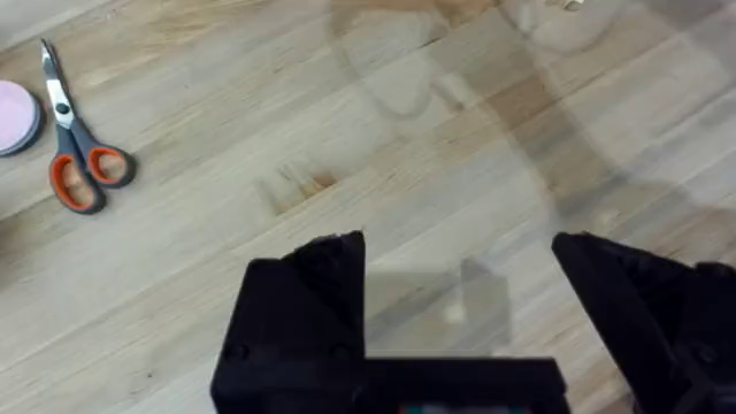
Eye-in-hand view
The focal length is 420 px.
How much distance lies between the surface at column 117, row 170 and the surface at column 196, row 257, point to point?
Close to 12.5 cm.

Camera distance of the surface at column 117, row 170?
The surface at column 117, row 170 sits about 43.8 cm away.

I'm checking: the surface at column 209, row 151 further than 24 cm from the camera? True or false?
true

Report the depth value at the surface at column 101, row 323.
About 40.8 cm from the camera.

